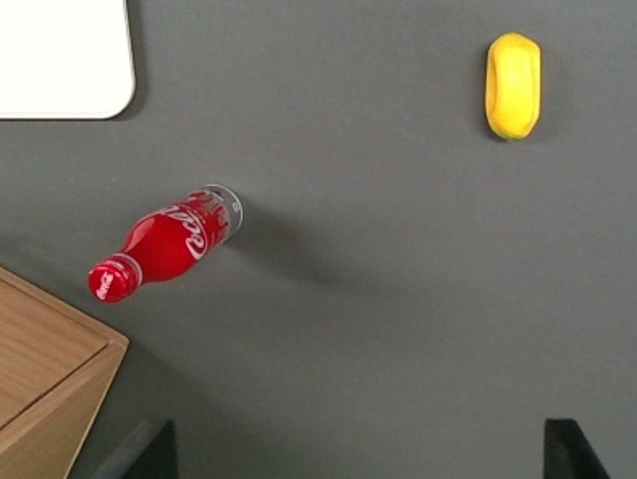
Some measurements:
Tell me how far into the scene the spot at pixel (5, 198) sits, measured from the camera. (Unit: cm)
roughly 63.6 cm

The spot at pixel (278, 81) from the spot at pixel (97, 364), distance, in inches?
roughly 12.2 in

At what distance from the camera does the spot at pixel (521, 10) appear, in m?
roughly 0.485 m

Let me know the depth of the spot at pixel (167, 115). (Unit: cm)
roughly 57.6 cm

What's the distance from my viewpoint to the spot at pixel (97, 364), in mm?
roughly 605 mm

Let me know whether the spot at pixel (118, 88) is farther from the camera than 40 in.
no

